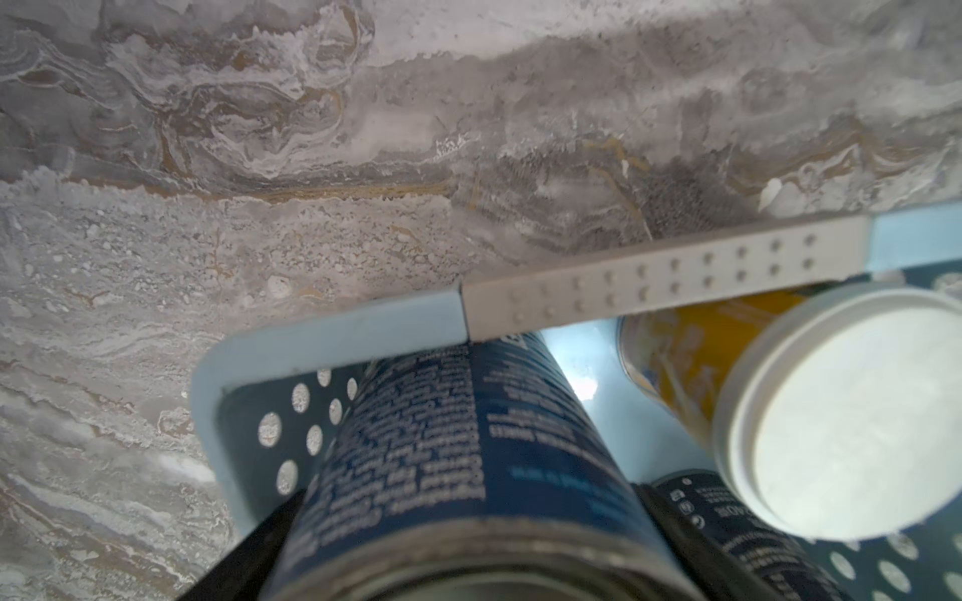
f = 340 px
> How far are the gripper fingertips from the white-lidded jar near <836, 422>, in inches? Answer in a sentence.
Measured at the fingertips, my distance to the white-lidded jar near <836, 422> is 3.5 inches.
